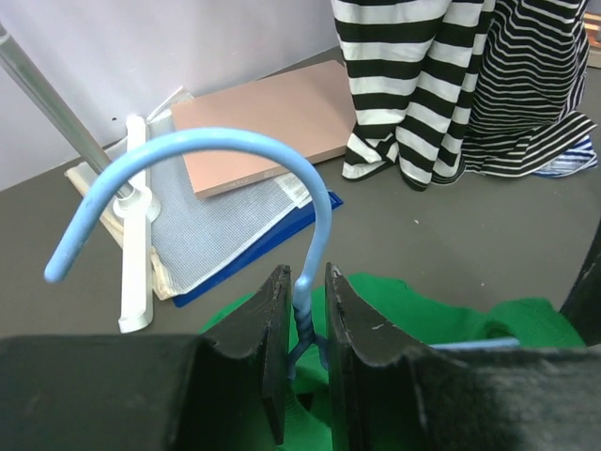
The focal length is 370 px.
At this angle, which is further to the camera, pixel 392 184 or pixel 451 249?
pixel 392 184

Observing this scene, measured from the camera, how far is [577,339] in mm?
188

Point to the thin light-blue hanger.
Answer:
[235,146]

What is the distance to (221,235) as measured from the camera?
18.88 inches

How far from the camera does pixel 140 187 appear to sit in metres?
0.511

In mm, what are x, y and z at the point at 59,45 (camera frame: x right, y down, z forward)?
(-332, -244, 490)

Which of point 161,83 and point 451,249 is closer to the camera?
point 451,249

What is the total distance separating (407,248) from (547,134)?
0.226m

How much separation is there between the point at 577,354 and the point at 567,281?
45.4 cm

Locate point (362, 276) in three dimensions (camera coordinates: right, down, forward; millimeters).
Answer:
(62, 56, 404)

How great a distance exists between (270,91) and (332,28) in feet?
0.623

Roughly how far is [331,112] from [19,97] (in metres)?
0.444

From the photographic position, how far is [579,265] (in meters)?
0.406

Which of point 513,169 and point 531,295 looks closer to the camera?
point 531,295

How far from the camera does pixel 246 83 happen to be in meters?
0.666

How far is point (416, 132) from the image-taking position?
44.8 cm

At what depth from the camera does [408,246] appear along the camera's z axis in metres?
0.445

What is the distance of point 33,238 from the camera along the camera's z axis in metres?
0.524
